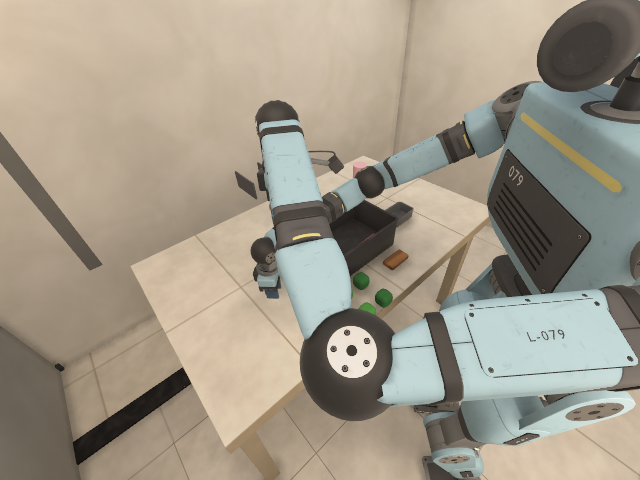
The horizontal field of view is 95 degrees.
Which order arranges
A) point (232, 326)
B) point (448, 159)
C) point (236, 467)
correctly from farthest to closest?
1. point (236, 467)
2. point (232, 326)
3. point (448, 159)

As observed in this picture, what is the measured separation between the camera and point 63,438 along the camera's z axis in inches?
55.40

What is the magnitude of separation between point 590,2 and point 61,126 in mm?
1696

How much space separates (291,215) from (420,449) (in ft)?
5.019

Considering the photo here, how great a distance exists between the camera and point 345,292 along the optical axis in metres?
0.294

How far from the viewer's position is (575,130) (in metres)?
0.436

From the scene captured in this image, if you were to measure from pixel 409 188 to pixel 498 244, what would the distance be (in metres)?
1.251

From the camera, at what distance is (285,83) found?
1.842 metres

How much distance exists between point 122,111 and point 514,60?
2.313m

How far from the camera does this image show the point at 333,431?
1.451m

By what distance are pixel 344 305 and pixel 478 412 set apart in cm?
75.0

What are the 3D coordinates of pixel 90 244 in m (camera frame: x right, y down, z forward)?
(-1.211, 0.024, 1.544)

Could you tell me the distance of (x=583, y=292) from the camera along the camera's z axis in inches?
10.69

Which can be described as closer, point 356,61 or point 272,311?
point 272,311

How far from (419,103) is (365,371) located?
2744mm

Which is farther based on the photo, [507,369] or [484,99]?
[484,99]

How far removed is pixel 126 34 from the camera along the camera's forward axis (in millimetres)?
1250

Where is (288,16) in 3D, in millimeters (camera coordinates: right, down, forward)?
(-179, -1267, 1659)

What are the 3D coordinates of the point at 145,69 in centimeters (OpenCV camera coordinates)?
(-80.4, -78.6, 134.9)

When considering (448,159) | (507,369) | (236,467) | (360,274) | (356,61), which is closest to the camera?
(507,369)

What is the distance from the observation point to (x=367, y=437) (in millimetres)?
1424

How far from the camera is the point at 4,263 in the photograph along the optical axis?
52.96 inches

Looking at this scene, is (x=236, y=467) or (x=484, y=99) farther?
(x=484, y=99)
